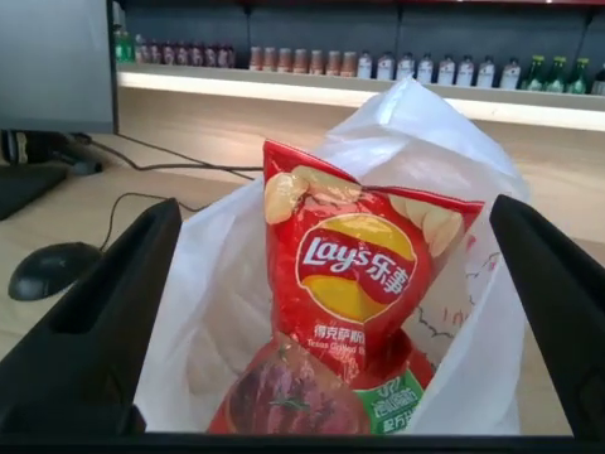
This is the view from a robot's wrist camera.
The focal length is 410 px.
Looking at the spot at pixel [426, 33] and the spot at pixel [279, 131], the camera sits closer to the spot at pixel [279, 131].
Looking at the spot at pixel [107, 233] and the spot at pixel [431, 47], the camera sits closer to the spot at pixel [107, 233].
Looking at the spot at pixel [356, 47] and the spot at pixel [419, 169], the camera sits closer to the spot at pixel [419, 169].
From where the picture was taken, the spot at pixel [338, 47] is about 1.7m away.
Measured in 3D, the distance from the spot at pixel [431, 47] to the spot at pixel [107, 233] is 1.6m.
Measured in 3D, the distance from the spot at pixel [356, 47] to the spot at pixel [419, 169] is 1.7m.
